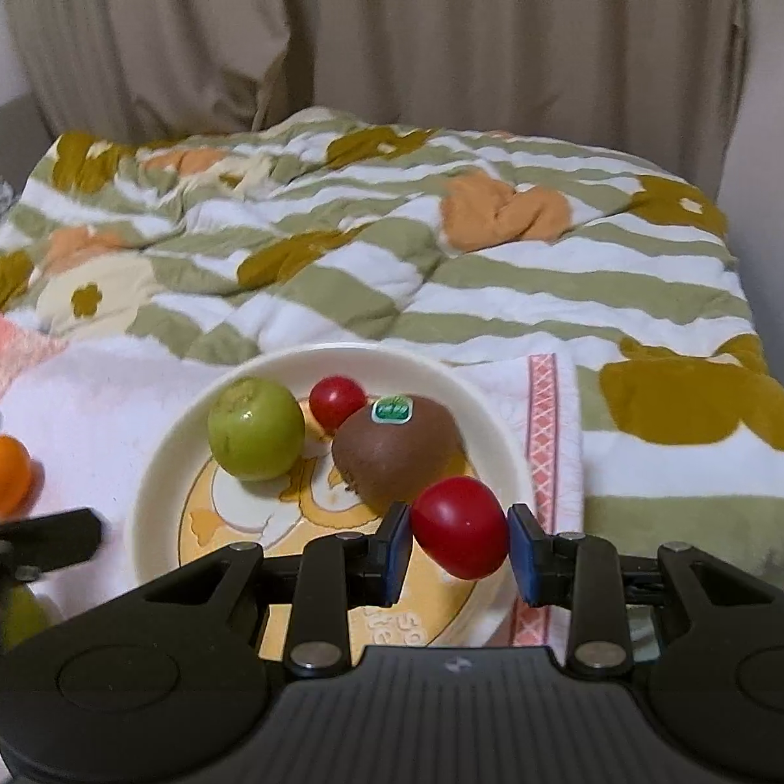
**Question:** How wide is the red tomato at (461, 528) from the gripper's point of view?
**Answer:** 2.6 centimetres

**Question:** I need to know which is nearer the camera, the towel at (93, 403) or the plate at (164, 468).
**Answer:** the plate

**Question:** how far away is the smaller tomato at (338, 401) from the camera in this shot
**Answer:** 25.4 centimetres

